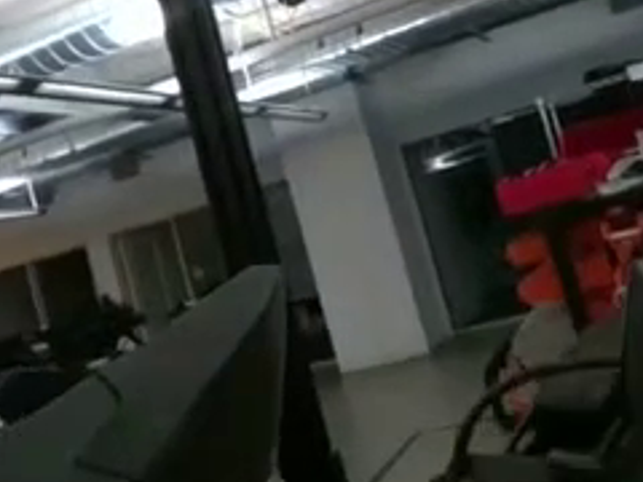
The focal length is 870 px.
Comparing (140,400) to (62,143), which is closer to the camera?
(140,400)

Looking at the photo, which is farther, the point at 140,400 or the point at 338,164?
the point at 338,164

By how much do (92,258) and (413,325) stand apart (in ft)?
6.47

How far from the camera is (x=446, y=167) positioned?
532.6 centimetres

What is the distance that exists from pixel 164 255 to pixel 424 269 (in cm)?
157.5

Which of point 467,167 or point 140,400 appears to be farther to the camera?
point 467,167

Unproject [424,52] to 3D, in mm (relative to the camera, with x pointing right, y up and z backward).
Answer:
(652, 1190, -5341)

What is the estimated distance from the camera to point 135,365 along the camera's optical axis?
0.256 ft

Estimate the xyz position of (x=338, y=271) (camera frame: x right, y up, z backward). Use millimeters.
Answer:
(118, -186, -5564)

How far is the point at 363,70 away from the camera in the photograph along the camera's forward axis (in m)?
5.50

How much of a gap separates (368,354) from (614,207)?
325.7cm

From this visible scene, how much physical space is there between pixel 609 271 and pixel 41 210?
12.378ft

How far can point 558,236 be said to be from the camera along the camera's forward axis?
8.474ft

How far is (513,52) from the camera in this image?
5153 millimetres

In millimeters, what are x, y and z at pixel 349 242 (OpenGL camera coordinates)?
(186, 0, -5538)

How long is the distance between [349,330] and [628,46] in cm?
242.1

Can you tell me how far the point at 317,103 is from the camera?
5.66m

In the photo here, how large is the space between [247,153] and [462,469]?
0.32m

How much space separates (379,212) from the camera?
5.48 meters

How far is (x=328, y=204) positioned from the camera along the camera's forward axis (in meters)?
5.59

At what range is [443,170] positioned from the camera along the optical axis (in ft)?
17.50
